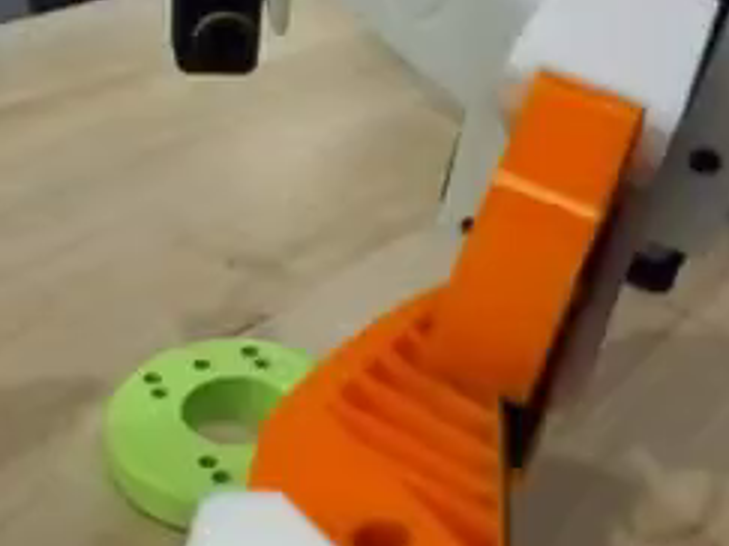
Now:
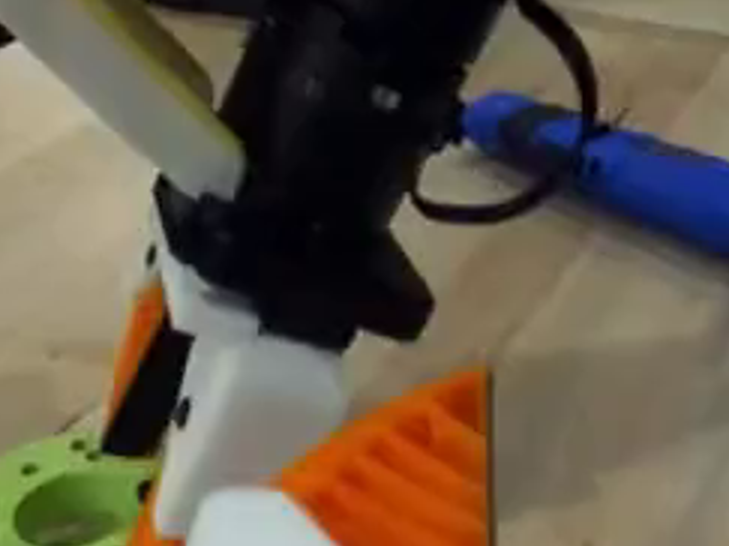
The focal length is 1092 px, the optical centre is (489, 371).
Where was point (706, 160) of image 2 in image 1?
out of view
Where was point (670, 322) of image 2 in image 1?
out of view
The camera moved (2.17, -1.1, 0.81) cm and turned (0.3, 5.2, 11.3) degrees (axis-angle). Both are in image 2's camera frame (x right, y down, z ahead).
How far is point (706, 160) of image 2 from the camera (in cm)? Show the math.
In image 1: out of view, so can't triangulate
Depth ≈ 55.9 cm
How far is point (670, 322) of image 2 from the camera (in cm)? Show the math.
In image 1: out of view, so can't triangulate
Depth ≈ 51.7 cm
